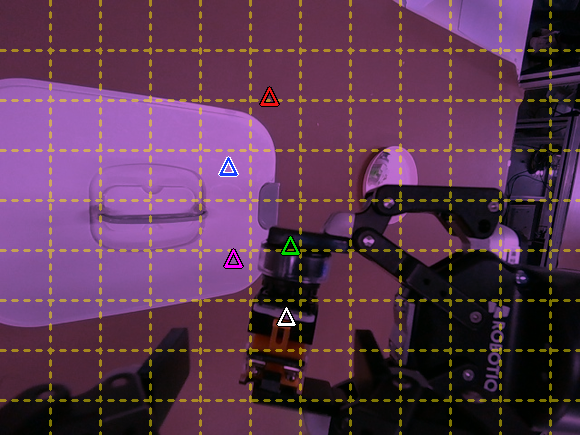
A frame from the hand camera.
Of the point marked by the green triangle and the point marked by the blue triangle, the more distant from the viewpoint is the point marked by the blue triangle.
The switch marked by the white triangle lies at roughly 14.2 cm from the camera.
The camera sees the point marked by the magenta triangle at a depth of 46.6 cm.
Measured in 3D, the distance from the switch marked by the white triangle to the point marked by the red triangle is 54.4 cm.
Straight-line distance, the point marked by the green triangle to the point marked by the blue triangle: 31.1 cm.
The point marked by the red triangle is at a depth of 61.9 cm.
